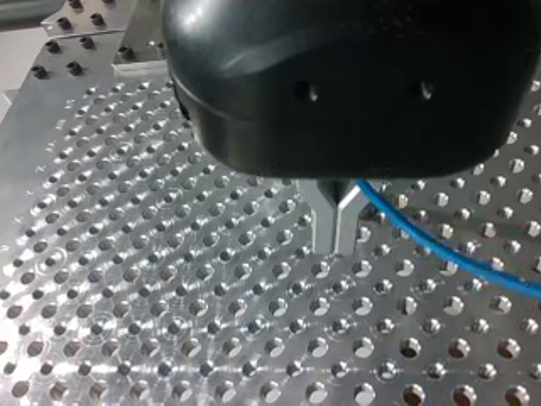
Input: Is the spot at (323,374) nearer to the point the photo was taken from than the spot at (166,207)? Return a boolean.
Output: True
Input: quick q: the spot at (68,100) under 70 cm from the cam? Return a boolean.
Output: True
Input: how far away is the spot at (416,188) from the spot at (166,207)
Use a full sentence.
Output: From the spot at (166,207) to the spot at (416,188) it is 14.1 cm.
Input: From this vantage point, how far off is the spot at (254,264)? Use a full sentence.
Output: The image puts the spot at (254,264) at a depth of 26.2 cm.
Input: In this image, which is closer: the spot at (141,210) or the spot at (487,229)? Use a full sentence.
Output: Between the spot at (141,210) and the spot at (487,229), the one closer to the camera is the spot at (487,229).
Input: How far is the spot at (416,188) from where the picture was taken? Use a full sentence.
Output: The estimated depth of the spot at (416,188) from the camera is 27.2 cm.
